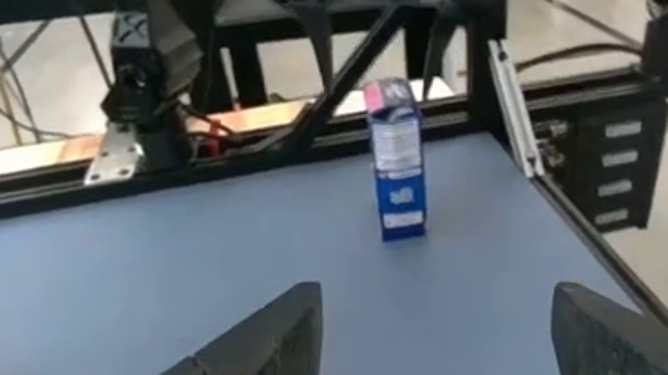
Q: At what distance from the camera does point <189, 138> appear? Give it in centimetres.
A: I'd estimate 65 centimetres.
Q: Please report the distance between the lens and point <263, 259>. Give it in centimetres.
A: That's 52 centimetres.
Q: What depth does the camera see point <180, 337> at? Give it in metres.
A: That's 0.45 metres.
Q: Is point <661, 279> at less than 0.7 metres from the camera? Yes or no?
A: No
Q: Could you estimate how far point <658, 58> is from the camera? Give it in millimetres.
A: 666 millimetres, roughly.
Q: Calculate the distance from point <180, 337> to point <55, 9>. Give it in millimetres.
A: Roughly 717 millimetres in a straight line.
